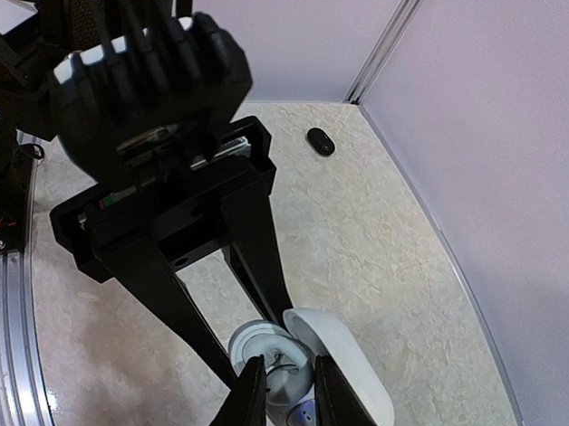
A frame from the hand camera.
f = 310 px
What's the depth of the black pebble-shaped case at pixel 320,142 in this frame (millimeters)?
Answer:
roughly 591mm
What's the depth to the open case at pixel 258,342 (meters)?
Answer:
roughly 0.098m
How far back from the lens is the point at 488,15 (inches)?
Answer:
roughly 15.8in
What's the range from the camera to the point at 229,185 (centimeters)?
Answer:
roughly 11.4cm
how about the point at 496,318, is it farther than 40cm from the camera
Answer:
yep
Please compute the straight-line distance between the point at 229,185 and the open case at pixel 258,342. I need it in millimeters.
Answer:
roughly 57mm
